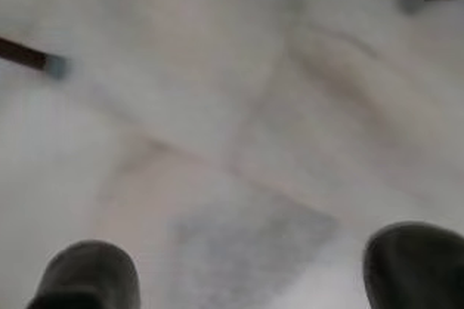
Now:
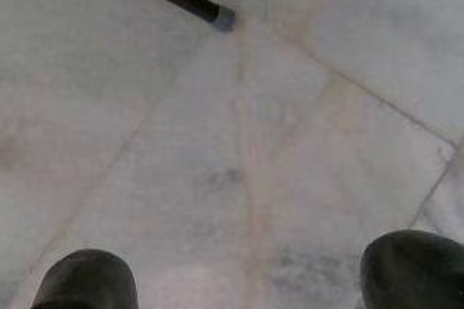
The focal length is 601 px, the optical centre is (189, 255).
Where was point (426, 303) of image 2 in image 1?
on the gripper
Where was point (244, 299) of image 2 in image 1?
hidden
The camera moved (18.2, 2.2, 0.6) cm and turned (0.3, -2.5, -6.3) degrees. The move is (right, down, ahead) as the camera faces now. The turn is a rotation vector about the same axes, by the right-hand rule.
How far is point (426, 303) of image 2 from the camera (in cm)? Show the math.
Match in image 1: it moves with the camera, so can't triangulate
Depth: about 8.1 cm
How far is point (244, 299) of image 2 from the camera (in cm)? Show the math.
Match in image 1: hidden, so can't triangulate
Depth: about 65.3 cm
